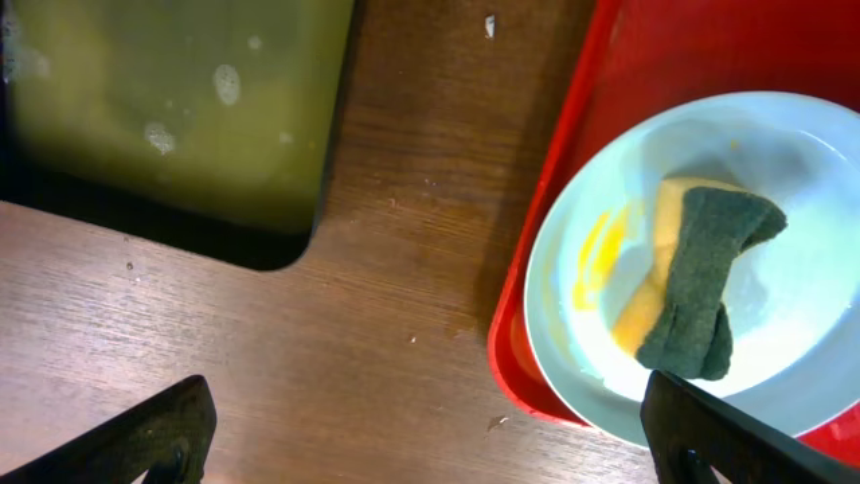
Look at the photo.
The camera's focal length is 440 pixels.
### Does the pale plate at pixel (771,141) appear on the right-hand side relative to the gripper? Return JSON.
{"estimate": true}

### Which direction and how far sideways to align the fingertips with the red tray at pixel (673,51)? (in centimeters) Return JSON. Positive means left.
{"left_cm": -11.3}

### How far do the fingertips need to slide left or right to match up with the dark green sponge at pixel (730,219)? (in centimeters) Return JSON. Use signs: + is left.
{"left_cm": -12.5}

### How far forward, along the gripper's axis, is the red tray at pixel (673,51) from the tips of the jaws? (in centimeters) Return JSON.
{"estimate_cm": 14.9}

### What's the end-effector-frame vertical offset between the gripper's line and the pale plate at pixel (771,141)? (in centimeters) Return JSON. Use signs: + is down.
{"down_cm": -2.6}

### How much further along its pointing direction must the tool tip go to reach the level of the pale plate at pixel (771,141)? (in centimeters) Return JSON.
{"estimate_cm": 13.4}

